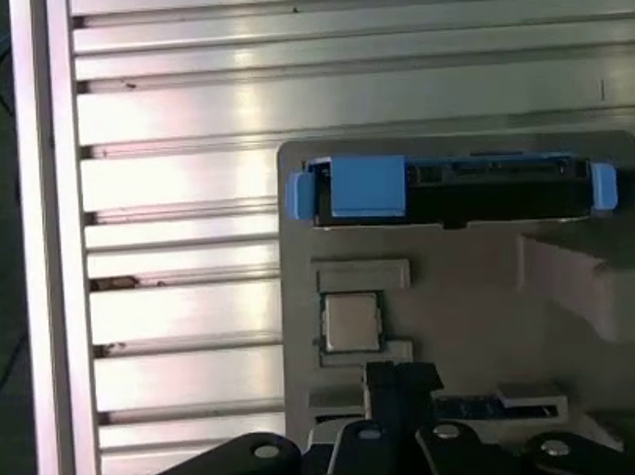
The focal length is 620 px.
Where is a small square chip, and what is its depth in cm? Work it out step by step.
Location: (348, 320)
Edge pixels: (323, 322), (381, 322)
Span in pixels = 381 - 323 = 58 px
Actual span ≈ 3.3 cm
Distance = focal length * actual span / span in pixels = 620 * 3.3 / 58 = 35.3 cm
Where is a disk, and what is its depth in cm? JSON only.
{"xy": [455, 188], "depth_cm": 22.4}
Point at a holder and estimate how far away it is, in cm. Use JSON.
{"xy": [580, 287], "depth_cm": 26.4}
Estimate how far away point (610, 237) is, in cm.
37.5
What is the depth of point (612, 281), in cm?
23.4
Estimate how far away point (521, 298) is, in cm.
37.1
